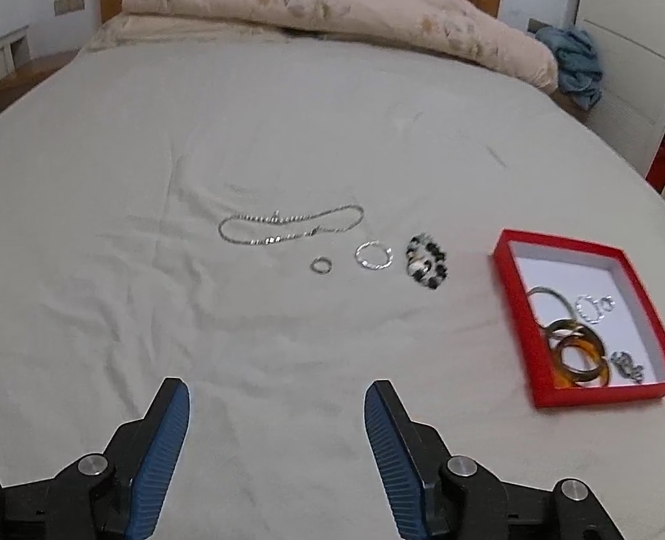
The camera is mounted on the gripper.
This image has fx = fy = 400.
Assess if the spot at x=108, y=115 is at a larger distance from the camera than the bed at x=73, y=336. Answer in JSON.
=> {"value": true}
The spot at x=347, y=460 is how far from the camera? (Unit: millimetres) Answer in JSON.
=> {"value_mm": 258}
Estimate, in the real 3D scene, the distance from the spot at x=26, y=12 to the bed at x=73, y=336. (Unit: millimetres) Answer in JSON.
=> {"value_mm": 2044}
